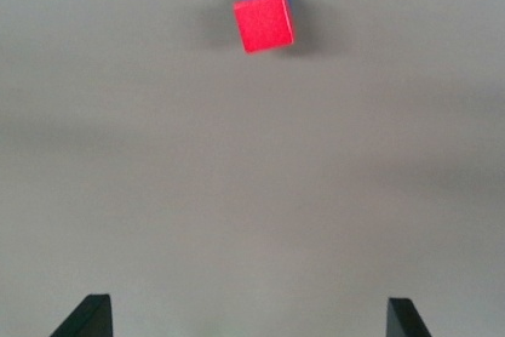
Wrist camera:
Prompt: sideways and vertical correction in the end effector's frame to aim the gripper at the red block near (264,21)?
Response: It's 6 mm to the left and 137 mm up.

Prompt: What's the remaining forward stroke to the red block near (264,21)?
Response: It's 296 mm.

